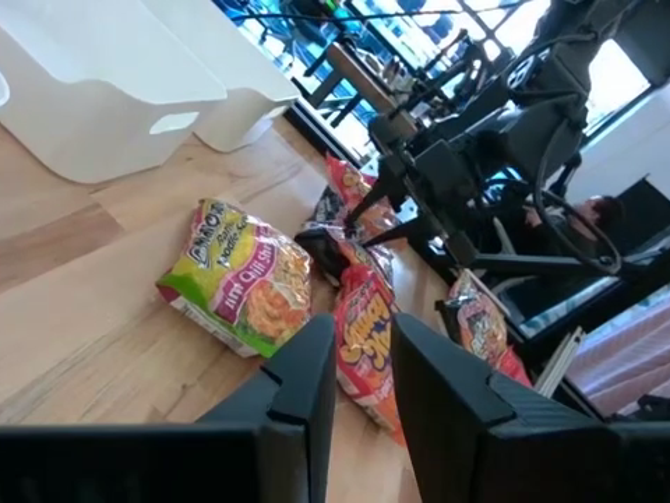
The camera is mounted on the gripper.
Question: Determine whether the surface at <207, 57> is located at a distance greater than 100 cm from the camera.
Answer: No

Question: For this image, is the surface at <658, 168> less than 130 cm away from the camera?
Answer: No

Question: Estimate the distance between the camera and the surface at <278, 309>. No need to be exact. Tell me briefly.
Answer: The surface at <278, 309> is at a depth of 30 cm.

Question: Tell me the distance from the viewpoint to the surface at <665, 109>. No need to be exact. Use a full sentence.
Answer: Measured from the camera, the surface at <665, 109> is 319 cm away.

